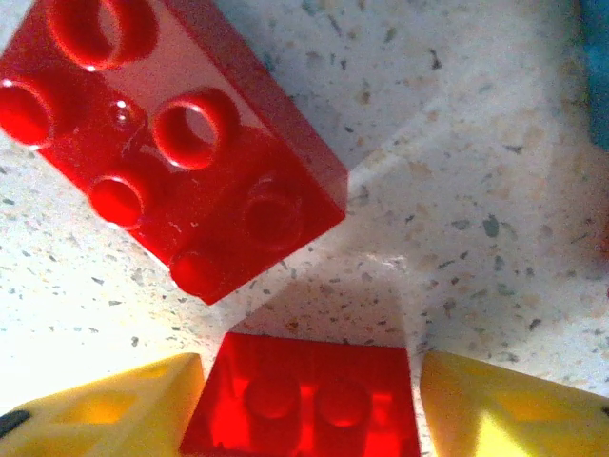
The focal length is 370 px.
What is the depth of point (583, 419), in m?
0.059
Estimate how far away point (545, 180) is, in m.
0.068
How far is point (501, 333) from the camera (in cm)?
8.8
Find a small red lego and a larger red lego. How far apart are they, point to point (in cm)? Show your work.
Small red lego: pixel (304, 395), depth ≈ 8.2 cm
Larger red lego: pixel (162, 143), depth ≈ 4.9 cm
Gap across the image ≈ 5.1 cm
Depth gap = 8.2 − 4.9 = 3.3 cm
Total distance = √(gap across the image² + depth gap²) = √(5.1² + 3.3²) = 6.1 cm
